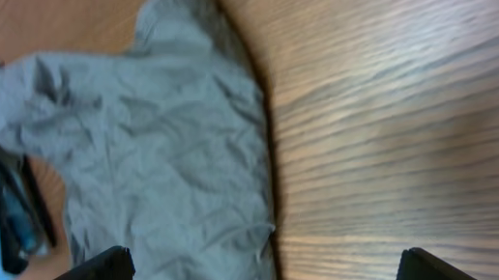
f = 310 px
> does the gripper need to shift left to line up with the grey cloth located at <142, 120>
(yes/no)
Yes.
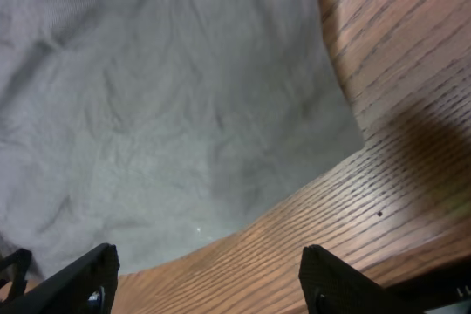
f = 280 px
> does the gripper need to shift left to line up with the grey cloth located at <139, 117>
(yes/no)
Yes.
